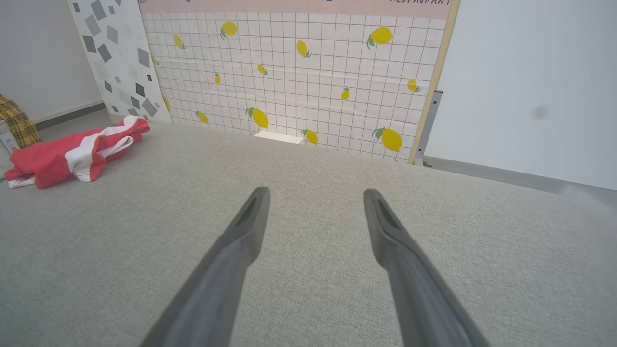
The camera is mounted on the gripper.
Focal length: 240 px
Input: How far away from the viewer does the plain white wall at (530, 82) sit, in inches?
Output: Roughly 32.4 inches.
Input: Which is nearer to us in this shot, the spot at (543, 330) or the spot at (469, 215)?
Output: The spot at (543, 330).
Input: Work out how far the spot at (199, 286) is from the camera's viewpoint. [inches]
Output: Roughly 2.5 inches.
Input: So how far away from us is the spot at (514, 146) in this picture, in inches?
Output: Roughly 37.1 inches.
